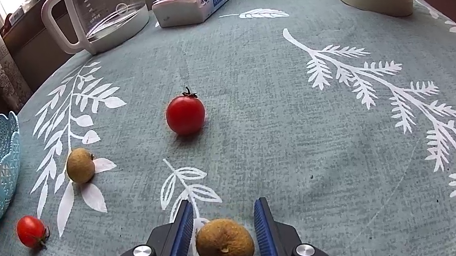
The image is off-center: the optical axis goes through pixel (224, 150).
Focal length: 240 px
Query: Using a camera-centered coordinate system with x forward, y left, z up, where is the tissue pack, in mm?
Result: (307, 50, 212)
